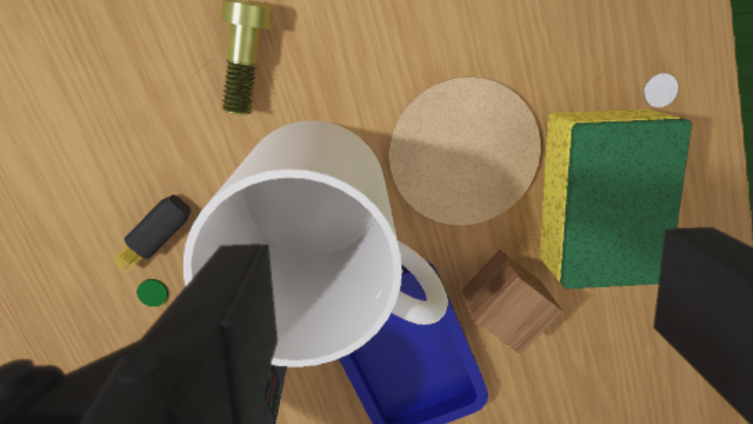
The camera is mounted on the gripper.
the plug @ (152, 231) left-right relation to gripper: left
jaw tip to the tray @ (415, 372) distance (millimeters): 241
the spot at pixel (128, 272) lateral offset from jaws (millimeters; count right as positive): -165
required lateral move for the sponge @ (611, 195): right
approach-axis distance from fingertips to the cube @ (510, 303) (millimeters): 148
